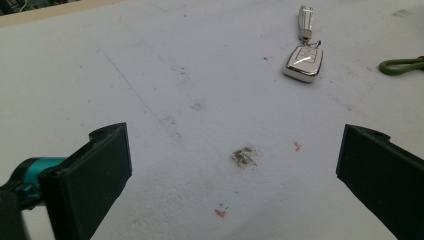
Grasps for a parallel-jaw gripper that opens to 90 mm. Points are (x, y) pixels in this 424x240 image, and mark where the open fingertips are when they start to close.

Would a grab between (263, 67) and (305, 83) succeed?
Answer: No

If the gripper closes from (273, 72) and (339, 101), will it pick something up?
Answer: No

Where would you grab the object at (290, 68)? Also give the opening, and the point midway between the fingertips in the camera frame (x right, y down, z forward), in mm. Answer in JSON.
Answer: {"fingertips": [[279, 58], [325, 74]], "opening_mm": 62, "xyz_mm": [119, -72, 287]}

